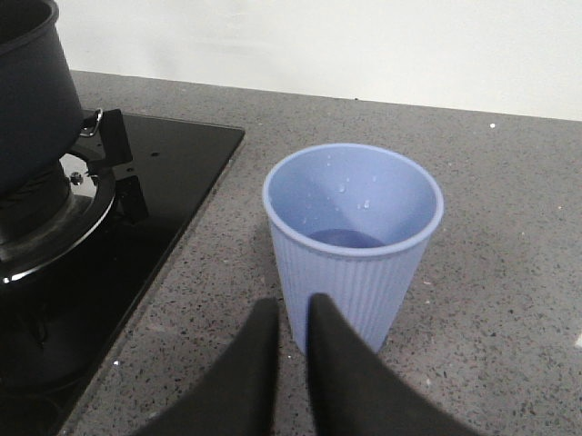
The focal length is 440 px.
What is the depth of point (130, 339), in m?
0.270
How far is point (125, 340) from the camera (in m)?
0.269
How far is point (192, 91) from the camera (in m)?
0.533
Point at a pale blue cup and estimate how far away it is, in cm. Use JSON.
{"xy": [355, 236], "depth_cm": 26.1}
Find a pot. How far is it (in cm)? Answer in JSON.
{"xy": [32, 82], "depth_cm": 26.7}
